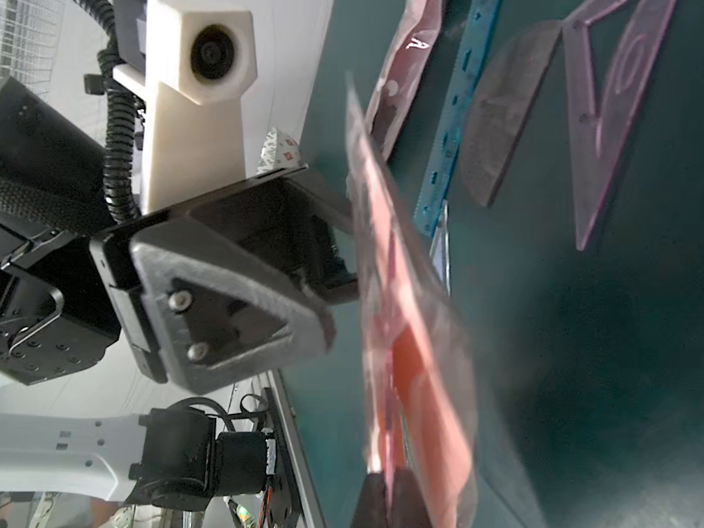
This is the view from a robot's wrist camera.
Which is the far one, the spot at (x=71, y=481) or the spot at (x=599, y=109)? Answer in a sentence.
The farther one is the spot at (x=71, y=481).

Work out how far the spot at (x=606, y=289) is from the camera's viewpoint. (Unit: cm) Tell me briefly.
Somewhere near 17.6 cm.

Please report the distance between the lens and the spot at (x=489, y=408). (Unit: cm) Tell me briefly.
Roughly 22.5 cm from the viewpoint.

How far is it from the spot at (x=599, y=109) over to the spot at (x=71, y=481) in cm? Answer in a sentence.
It's about 47.1 cm.

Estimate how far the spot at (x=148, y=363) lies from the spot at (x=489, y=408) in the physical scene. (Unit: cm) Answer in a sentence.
They're about 16.2 cm apart.

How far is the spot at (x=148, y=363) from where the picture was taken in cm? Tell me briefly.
About 17.9 cm from the camera.

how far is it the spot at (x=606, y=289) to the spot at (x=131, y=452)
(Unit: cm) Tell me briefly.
Approximately 42.5 cm.

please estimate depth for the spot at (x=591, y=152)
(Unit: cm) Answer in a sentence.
It's roughly 19.3 cm from the lens.

